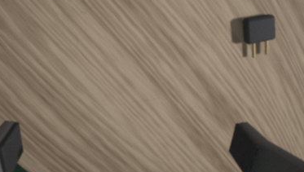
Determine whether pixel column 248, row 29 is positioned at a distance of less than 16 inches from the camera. yes
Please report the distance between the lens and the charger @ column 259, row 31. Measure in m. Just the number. 0.270
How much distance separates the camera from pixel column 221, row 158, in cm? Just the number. 34.5
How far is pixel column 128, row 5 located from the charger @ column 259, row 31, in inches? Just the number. 5.9
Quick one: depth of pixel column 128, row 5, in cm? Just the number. 24.7
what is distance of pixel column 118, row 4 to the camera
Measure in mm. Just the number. 245
